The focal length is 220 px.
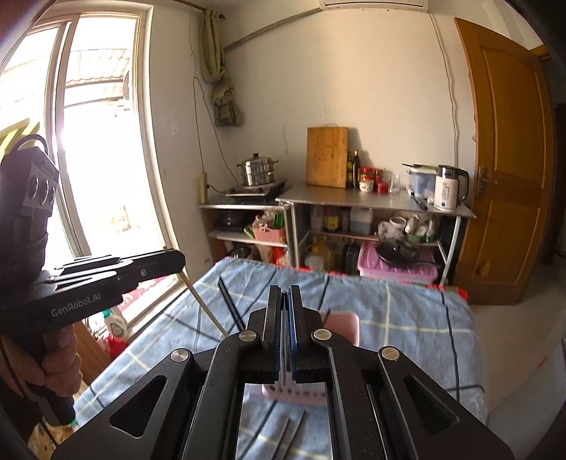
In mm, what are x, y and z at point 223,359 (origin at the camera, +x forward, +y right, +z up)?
(65, -20, -42)

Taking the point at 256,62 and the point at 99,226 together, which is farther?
the point at 99,226

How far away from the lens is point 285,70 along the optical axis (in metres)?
1.327

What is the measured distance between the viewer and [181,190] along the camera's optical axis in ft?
4.606

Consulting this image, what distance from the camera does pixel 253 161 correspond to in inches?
55.89

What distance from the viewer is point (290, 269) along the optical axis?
25.96 inches

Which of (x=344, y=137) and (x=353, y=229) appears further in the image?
(x=353, y=229)

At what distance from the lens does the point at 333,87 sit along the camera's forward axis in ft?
4.166

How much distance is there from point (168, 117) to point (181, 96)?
7.98 inches

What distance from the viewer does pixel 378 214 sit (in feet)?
4.868

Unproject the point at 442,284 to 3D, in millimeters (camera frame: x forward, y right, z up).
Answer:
(1084, 1017, -296)

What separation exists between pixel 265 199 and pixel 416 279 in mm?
1082

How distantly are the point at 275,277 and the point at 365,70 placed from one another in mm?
1506

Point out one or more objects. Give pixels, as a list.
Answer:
- thin metal utensil (284, 372)

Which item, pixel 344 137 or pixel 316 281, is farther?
pixel 344 137

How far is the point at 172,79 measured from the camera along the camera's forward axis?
1077 mm

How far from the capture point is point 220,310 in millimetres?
521

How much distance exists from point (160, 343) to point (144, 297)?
1374 millimetres
